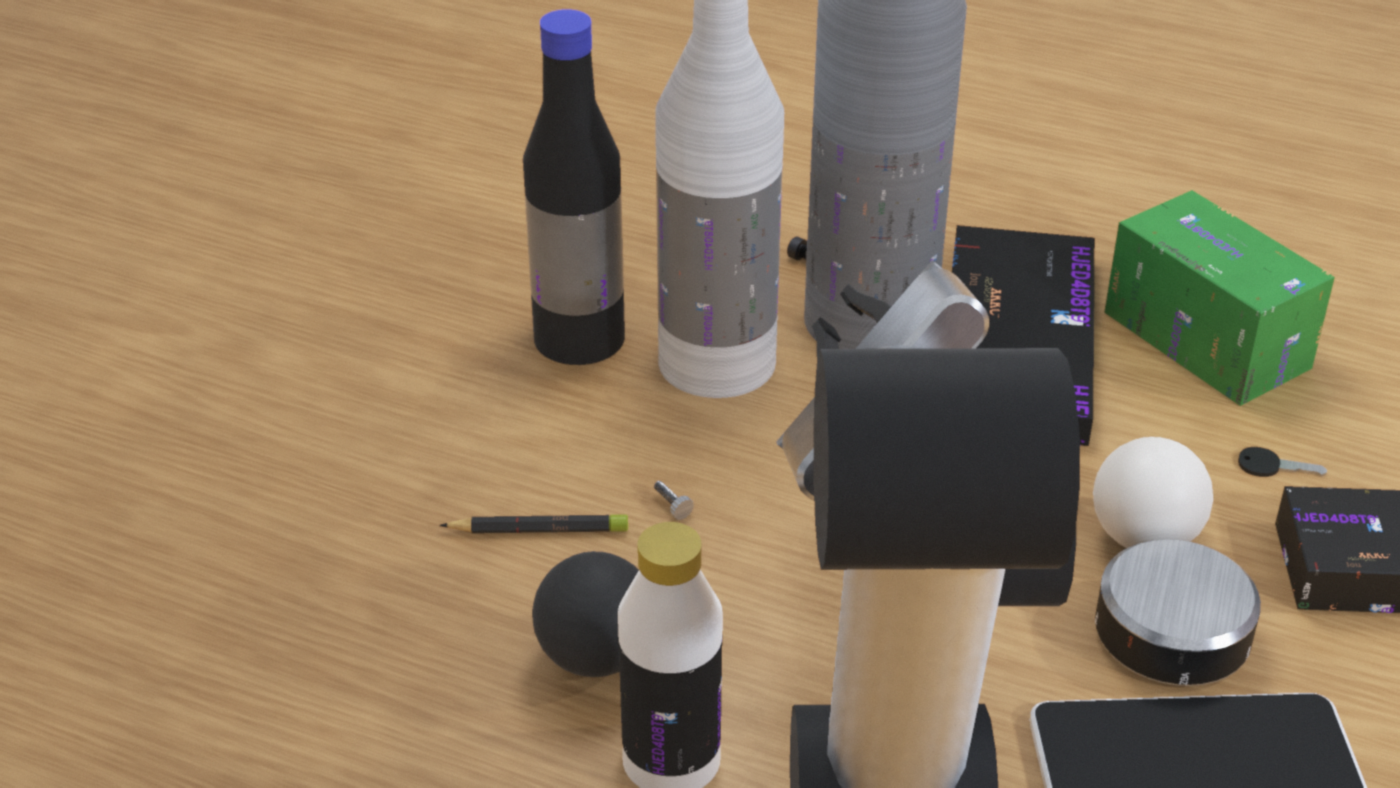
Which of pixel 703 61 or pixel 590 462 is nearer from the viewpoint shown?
pixel 703 61

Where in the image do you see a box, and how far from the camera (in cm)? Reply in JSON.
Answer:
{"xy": [1217, 296], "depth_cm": 122.8}

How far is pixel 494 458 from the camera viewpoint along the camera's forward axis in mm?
1207

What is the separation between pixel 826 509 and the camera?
64.7 cm

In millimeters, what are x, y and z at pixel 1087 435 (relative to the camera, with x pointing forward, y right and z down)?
(1211, 237, 25)

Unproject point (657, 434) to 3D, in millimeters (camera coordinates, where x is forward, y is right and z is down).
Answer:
(1225, -26, 25)

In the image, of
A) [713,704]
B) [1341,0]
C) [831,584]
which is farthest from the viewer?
[1341,0]

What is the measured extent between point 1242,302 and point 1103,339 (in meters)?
0.114

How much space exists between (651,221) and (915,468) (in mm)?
792

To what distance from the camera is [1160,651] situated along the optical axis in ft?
3.431

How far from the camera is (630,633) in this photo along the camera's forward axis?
3.094 ft

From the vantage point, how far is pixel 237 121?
4.969 feet

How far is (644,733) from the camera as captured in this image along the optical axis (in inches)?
38.51

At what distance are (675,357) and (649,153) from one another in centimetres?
28.2

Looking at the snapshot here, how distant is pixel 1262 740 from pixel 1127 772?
76 millimetres

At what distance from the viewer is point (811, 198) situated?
4.099 feet

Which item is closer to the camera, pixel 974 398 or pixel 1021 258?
pixel 974 398

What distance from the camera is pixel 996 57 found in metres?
1.595
